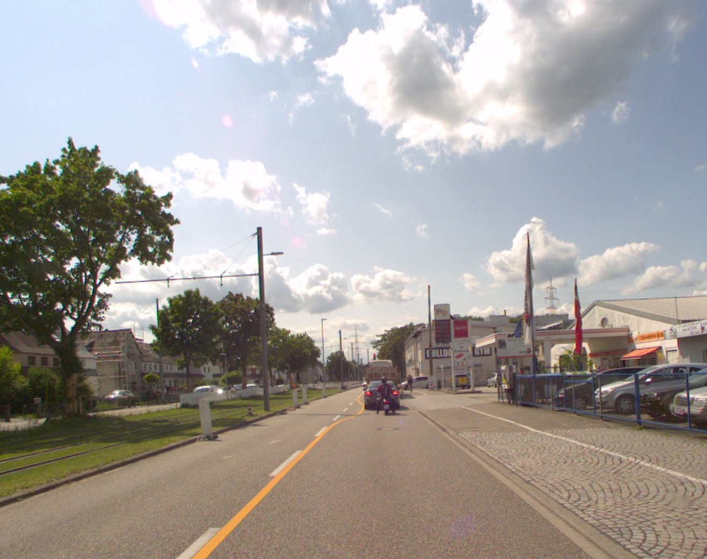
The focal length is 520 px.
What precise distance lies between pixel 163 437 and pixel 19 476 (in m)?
6.19

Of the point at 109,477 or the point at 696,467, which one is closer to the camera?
the point at 696,467

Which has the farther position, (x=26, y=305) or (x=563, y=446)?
(x=26, y=305)

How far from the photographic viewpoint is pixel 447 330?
142ft

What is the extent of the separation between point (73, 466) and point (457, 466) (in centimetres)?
783

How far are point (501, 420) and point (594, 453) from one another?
7.37m

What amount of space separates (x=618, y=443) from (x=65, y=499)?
9.36 m

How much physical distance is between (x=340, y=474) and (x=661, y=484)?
4.48 metres

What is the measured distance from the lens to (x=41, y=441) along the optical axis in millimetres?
17342

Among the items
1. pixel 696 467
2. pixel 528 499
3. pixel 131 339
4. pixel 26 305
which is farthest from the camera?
pixel 131 339

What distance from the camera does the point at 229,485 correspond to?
733cm

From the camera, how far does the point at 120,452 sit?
1256cm

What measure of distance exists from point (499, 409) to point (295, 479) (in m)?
14.6

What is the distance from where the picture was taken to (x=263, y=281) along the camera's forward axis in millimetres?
29318

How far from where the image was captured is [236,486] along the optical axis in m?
7.20

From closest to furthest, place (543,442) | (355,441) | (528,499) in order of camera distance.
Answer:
(528,499), (543,442), (355,441)

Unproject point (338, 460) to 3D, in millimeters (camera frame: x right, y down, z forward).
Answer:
(-266, 3339, 9364)

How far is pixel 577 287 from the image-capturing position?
2644cm

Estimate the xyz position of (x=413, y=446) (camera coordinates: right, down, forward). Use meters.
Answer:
(1.36, 3.67, 11.11)

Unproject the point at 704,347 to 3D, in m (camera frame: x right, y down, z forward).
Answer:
(16.59, 3.15, 23.77)

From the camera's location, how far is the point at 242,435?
15508mm

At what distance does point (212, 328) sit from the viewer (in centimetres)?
4298

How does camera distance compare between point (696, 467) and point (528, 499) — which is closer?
point (528, 499)
